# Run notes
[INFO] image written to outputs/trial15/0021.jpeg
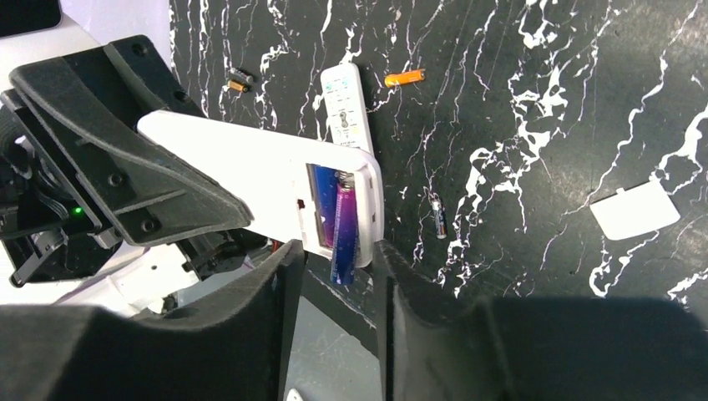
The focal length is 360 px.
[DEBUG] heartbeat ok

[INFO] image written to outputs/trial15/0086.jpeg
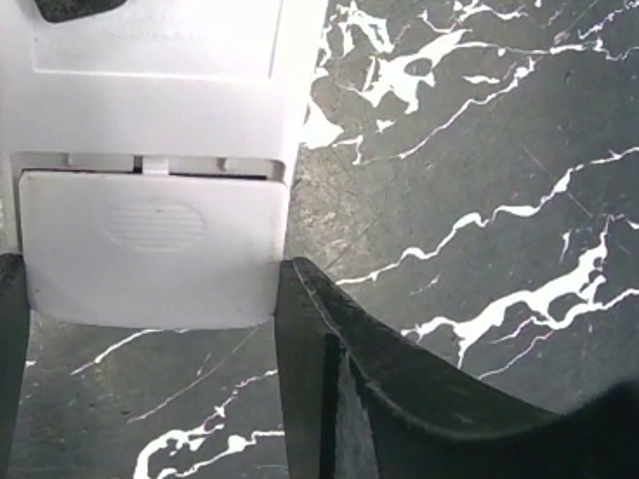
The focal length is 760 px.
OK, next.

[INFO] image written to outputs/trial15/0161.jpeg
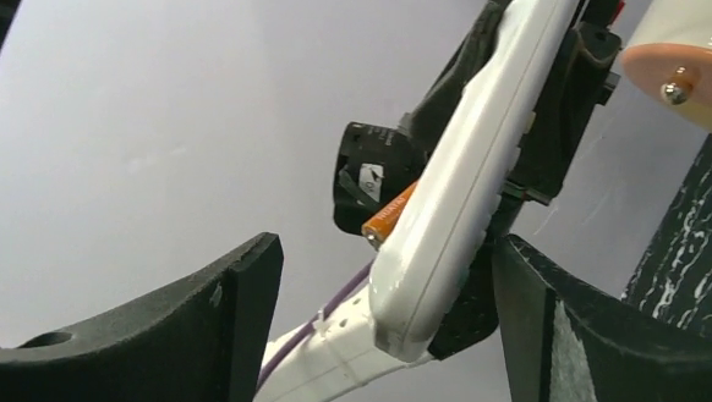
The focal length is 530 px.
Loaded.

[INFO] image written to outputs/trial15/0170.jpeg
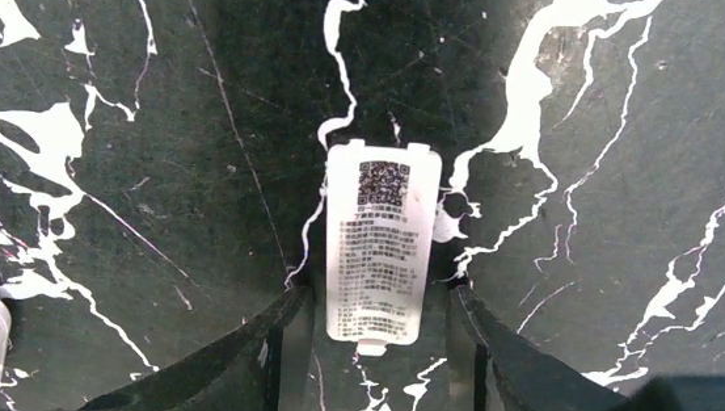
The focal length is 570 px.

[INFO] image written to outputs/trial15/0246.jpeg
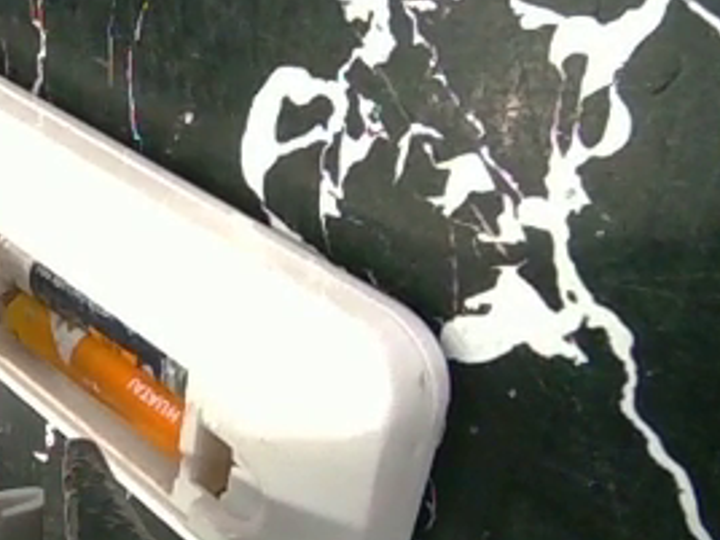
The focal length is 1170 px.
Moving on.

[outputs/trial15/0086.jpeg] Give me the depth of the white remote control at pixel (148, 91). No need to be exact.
The camera is 5in from the white remote control at pixel (148, 91).
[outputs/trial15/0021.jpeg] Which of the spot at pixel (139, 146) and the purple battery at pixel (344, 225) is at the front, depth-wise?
The purple battery at pixel (344, 225) is nearer the lens.
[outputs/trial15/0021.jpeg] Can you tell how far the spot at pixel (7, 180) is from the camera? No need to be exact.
It's about 9in away.
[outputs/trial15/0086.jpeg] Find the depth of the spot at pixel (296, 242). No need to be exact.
Its depth is about 11in.
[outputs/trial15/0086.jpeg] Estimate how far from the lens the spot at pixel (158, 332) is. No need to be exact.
Maybe 11in.
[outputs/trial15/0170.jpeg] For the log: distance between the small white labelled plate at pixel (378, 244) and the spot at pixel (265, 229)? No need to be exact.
1in or so.
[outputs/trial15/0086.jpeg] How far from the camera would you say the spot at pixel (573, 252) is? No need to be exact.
Close to 12in.
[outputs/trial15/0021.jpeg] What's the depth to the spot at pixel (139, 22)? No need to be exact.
Looks like 23in.
